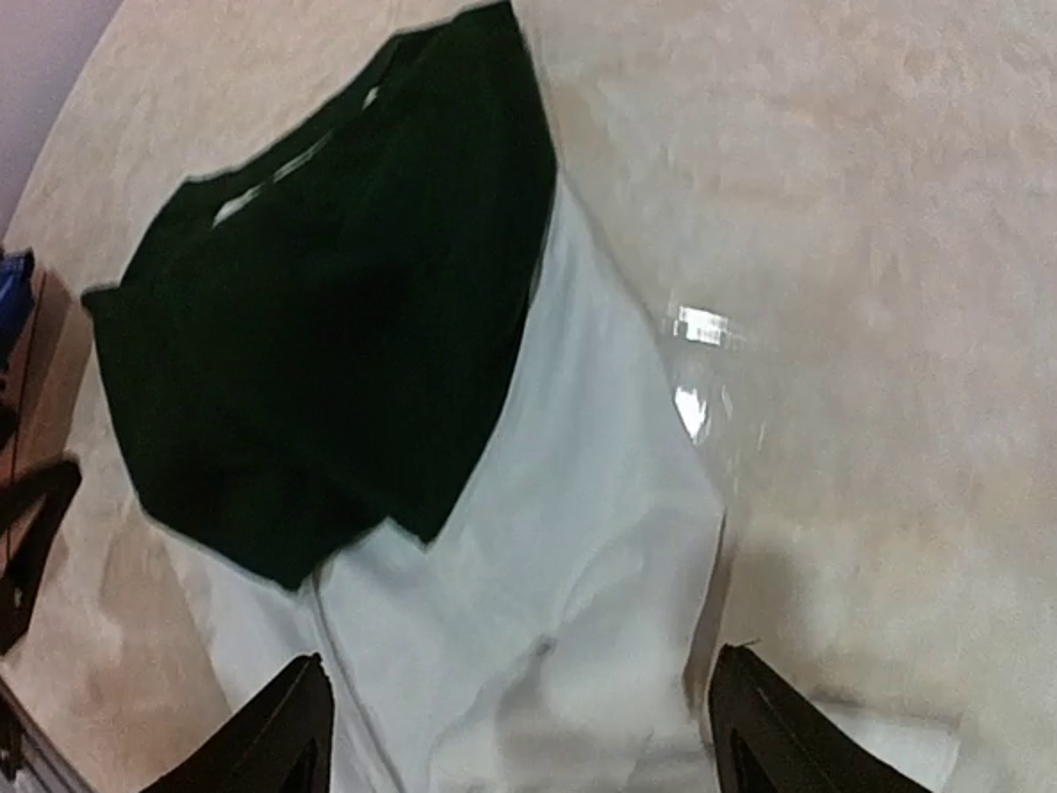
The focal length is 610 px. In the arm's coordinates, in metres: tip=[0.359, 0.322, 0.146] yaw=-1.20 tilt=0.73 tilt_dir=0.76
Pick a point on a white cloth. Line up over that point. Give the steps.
White cloth: pixel (603, 540)
Where the gripper would land: (634, 591)
Error right in the image ≈ -0.012 m
Error up in the image ≈ 0.020 m
Image right, in the arm's axes = (cos(yaw), sin(yaw)) = (cos(-1.20), sin(-1.20)) = (0.362, -0.932)
Image up, in the arm's axes = (-sin(yaw), cos(yaw)) = (0.932, 0.362)
Move = error right × image right + error up × image up = -0.012 × (0.362, -0.932) + 0.020 × (0.932, 0.362) = (0.014, 0.018) m
Target = tip + move = (0.359, 0.322) + (0.014, 0.018) = (0.373, 0.340) m
Length of the move = √(0.014² + 0.018²) = 0.023 m
Lined up before moving (within 0.02 m)? 0.023 ≥ 0.02, so no
